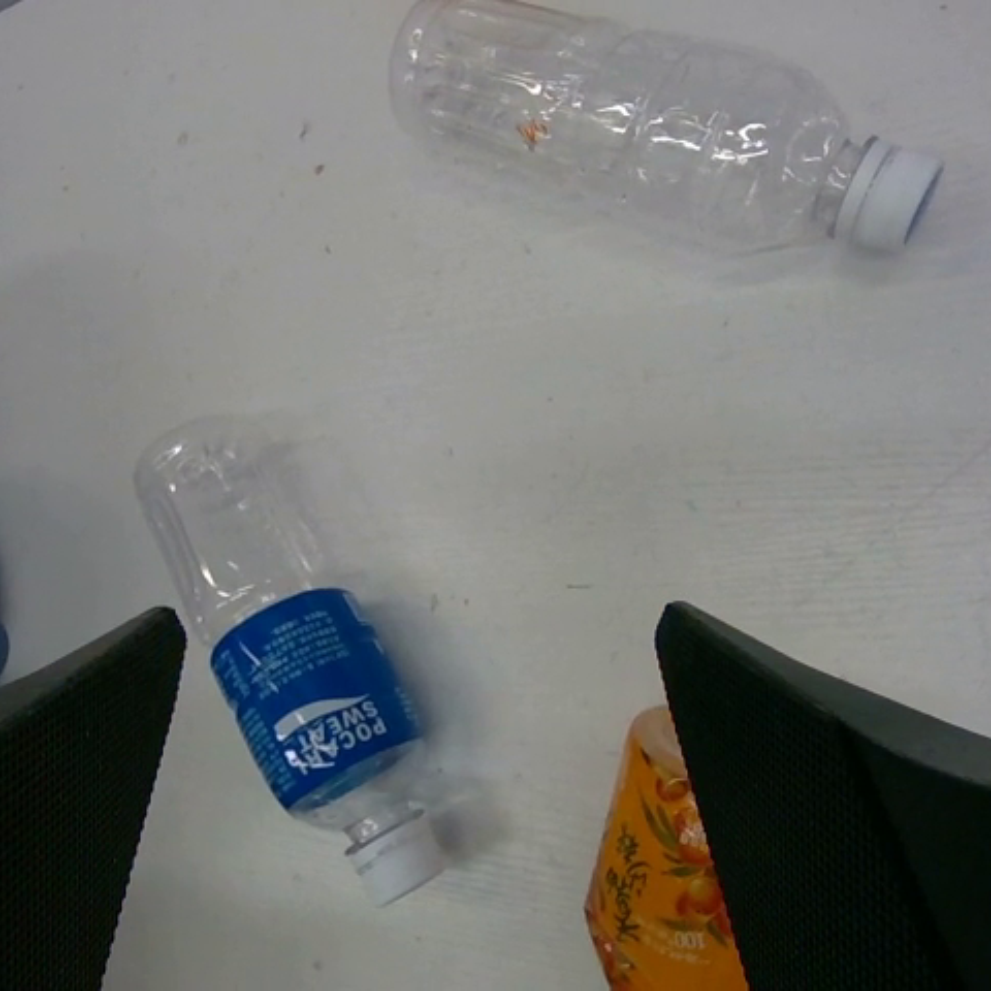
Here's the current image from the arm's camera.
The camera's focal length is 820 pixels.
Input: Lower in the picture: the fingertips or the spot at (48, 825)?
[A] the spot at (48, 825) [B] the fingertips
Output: A
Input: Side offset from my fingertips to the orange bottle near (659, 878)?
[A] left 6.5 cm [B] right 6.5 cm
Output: B
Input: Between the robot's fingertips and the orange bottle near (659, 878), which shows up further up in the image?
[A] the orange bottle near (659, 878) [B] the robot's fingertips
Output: B
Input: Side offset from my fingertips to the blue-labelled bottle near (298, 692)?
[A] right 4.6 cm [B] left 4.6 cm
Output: B
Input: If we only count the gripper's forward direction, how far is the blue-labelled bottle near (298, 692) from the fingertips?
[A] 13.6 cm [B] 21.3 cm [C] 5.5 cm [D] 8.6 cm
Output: C
